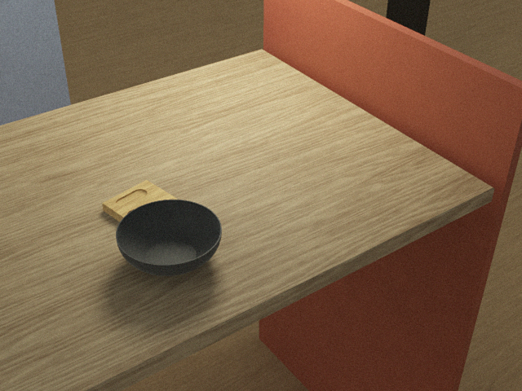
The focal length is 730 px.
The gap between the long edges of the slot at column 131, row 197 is 2.3 cm.
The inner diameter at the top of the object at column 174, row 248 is 14.3 cm.
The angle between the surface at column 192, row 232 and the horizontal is 36 deg.
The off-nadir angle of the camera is 54 deg.
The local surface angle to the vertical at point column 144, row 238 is 55 deg.
